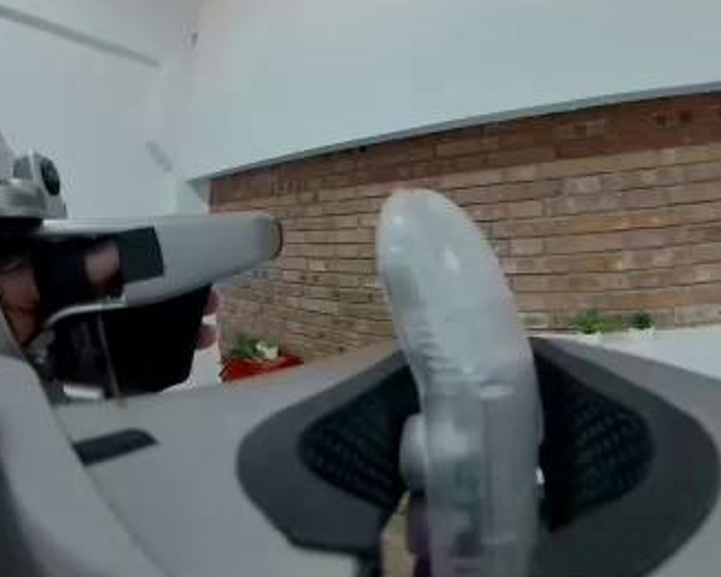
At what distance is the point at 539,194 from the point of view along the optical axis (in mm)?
853

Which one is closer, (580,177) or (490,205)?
(580,177)

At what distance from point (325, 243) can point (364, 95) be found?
2.067 ft

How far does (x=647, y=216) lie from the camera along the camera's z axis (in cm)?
66.9

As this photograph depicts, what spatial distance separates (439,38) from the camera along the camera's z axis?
0.80 meters

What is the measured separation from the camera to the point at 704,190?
54.7 centimetres

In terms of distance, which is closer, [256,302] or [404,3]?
[404,3]

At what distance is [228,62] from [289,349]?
4.750ft

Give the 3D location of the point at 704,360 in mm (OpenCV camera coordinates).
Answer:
(715, 231, 510)

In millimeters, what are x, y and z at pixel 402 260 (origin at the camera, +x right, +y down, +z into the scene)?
(11, -7, 94)

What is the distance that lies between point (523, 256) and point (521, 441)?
3.126ft

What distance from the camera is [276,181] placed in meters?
1.59

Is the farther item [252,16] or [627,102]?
[252,16]

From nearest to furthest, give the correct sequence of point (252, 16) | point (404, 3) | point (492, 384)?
point (492, 384) → point (404, 3) → point (252, 16)

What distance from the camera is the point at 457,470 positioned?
0.301ft

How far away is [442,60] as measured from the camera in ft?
2.67

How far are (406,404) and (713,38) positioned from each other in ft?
3.37

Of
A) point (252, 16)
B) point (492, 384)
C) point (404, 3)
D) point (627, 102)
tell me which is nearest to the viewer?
point (492, 384)

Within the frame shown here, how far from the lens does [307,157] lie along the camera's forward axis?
1.44 meters

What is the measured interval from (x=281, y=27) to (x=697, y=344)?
191.1 cm

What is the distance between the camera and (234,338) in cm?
202.2

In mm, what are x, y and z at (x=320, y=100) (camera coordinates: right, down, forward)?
(-184, -670, 1138)

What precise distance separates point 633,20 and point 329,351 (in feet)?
5.30
